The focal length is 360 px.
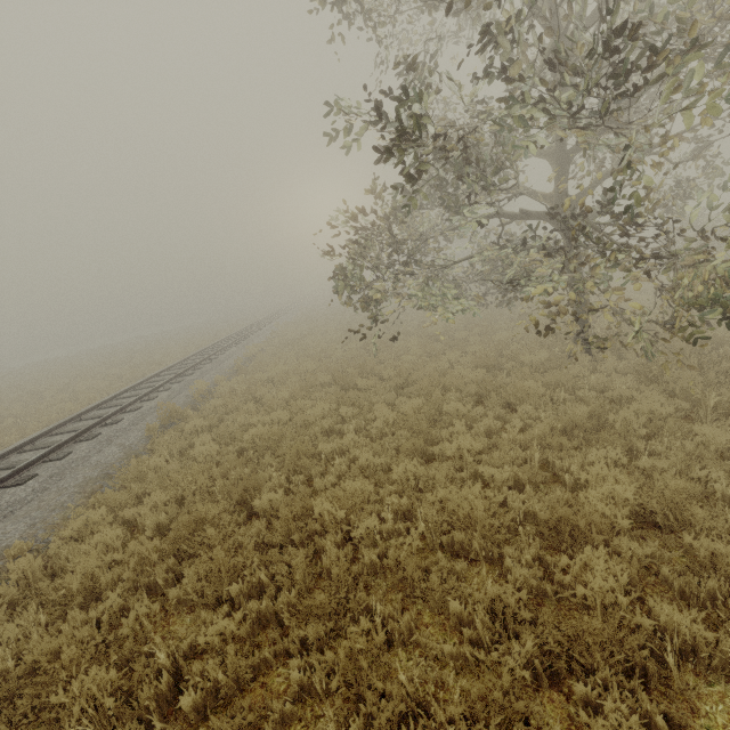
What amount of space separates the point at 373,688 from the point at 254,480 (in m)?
4.53

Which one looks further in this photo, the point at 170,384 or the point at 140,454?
the point at 170,384

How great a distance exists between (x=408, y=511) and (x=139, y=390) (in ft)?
44.9

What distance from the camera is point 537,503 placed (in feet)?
16.5

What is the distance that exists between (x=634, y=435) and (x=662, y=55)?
5.38 meters

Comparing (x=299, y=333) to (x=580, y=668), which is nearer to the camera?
(x=580, y=668)

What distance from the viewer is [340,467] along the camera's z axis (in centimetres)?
692

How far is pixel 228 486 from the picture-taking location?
263 inches

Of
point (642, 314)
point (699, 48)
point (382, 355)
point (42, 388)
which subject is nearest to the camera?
point (699, 48)

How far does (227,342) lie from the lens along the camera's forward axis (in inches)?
969

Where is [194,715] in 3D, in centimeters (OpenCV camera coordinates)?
(-159, 327, 340)

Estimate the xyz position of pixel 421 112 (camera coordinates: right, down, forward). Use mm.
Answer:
(658, -2945, 4254)

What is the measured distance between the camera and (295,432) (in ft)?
30.4

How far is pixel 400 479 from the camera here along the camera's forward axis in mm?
6172

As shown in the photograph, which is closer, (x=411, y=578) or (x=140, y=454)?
(x=411, y=578)

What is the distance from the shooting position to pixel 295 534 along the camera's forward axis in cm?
535

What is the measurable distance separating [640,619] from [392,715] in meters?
2.28

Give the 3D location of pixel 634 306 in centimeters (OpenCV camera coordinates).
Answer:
(425, -92, 575)

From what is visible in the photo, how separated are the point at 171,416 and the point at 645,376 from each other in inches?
483

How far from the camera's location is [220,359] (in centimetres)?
1903

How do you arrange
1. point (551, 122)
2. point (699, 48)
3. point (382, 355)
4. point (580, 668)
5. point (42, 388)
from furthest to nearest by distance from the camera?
point (42, 388) → point (382, 355) → point (551, 122) → point (699, 48) → point (580, 668)
